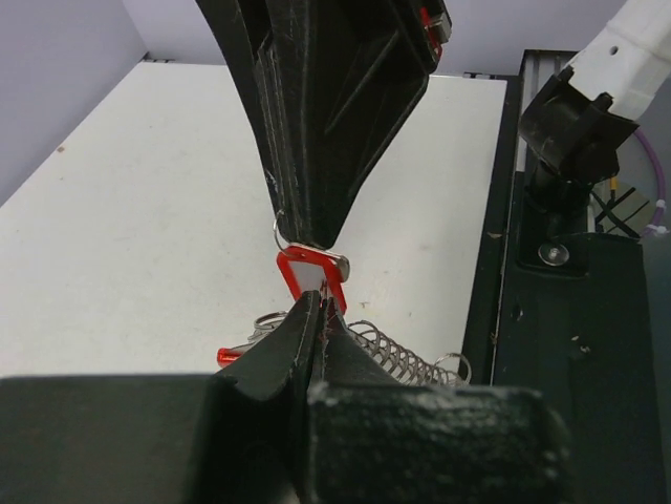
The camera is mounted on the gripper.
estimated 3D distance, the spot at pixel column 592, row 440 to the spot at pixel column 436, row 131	41.8 centimetres
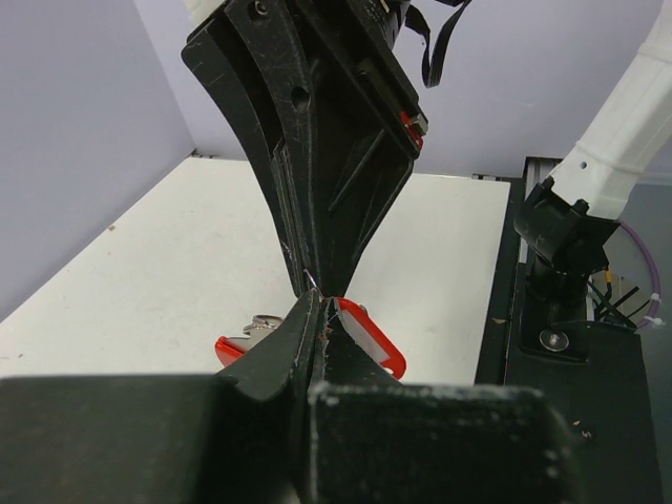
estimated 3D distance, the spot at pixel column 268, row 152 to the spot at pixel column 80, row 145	73.4 centimetres
